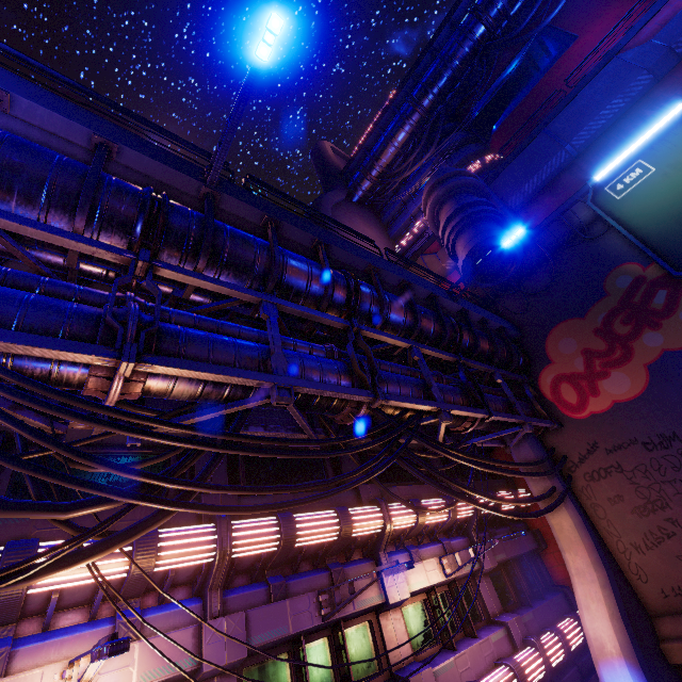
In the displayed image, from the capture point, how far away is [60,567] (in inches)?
154

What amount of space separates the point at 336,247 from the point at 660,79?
1889cm

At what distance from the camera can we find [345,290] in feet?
30.1

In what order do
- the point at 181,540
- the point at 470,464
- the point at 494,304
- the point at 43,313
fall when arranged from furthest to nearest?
the point at 494,304 → the point at 470,464 → the point at 181,540 → the point at 43,313

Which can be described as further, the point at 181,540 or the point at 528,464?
the point at 528,464

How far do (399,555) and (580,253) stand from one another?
1455cm

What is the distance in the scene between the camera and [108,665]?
19.0 ft

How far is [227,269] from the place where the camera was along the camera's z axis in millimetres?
7285

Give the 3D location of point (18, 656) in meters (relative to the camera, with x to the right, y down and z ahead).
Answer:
(-5.17, 5.07, 5.47)

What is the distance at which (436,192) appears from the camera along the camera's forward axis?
1809 centimetres

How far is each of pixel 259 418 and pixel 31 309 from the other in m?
6.76

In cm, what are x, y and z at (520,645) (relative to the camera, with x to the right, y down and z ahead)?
(586, 993, 1112)

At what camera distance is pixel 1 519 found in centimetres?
607

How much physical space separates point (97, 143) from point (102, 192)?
1194 millimetres

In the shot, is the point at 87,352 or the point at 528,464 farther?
the point at 528,464

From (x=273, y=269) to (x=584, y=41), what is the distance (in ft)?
123

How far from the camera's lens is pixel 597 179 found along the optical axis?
14219mm

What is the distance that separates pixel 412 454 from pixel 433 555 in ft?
17.9

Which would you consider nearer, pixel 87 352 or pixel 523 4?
pixel 87 352

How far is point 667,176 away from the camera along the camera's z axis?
12789 millimetres

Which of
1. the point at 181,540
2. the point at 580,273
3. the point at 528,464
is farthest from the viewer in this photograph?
the point at 580,273

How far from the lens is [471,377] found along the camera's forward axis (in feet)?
39.1

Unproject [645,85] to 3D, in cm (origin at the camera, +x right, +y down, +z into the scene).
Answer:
(1441, -1209, 1616)
